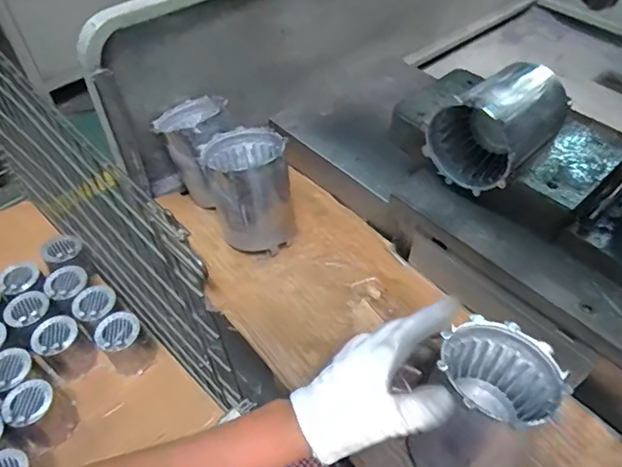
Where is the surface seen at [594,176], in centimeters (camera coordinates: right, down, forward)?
(27.1, -5.5, 46.6)

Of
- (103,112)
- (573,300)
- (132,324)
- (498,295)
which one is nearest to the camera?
(573,300)

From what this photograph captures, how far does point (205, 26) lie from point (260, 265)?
30.3 centimetres

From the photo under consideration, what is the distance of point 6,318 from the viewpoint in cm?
101.4

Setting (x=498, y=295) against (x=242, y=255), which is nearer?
(x=498, y=295)

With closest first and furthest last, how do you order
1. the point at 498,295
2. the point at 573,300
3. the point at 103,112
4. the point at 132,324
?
the point at 573,300
the point at 498,295
the point at 103,112
the point at 132,324

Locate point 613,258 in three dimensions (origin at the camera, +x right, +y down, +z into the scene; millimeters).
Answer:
(270, 22, 436)

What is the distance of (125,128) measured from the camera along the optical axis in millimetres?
598

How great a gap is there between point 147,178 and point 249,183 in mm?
222

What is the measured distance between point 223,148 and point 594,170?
39.3 centimetres

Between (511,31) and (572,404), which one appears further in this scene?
(511,31)

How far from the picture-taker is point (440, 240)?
1.663 feet

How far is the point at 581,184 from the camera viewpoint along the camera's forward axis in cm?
46.1

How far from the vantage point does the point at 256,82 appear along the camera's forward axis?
78.0 cm

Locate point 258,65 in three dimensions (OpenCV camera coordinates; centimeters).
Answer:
(-8.0, -25.6, 75.4)

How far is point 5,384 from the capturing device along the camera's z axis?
0.920m

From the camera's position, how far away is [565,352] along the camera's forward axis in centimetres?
44.3

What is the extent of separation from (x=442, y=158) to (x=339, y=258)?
0.559 feet

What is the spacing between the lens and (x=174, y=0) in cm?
53.8

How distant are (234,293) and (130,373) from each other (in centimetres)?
62.9

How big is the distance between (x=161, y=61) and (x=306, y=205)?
0.250 metres

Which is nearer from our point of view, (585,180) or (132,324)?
(585,180)

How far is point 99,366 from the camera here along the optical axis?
1052mm
